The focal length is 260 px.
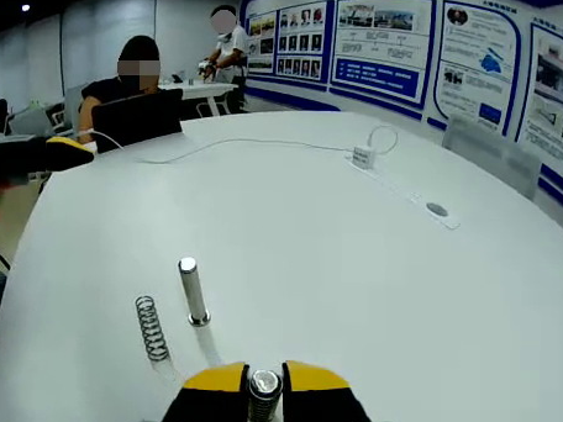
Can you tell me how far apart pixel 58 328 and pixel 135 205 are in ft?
0.653

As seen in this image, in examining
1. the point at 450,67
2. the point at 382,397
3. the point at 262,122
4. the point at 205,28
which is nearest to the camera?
the point at 382,397

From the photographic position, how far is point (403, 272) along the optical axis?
0.788ft

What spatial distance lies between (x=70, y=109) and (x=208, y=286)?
11.143 feet

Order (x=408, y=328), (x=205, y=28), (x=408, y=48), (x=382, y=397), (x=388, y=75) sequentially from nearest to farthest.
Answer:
(x=382, y=397), (x=408, y=328), (x=408, y=48), (x=388, y=75), (x=205, y=28)

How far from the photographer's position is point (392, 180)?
442 millimetres

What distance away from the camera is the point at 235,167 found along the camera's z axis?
427mm

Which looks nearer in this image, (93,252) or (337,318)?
(337,318)

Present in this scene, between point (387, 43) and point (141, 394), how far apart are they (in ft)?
8.818

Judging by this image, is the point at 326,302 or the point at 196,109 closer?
the point at 326,302

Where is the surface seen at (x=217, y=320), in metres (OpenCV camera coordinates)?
(-0.047, 0.081, 0.178)

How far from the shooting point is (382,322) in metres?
0.186

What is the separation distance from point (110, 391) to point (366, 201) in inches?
14.43

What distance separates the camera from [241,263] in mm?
233

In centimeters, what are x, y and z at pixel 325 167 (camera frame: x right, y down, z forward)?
(7.9, -7.9, 45.9)

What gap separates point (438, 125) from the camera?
1.790m

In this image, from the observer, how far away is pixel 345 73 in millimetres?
2468

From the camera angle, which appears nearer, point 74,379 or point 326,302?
point 74,379

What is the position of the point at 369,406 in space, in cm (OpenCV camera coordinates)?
(6.0, 12.3, 12.5)

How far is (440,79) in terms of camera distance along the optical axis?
162.6 cm

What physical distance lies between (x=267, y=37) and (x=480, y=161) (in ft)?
12.243

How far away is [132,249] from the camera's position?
0.234m

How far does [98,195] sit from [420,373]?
45.2 cm
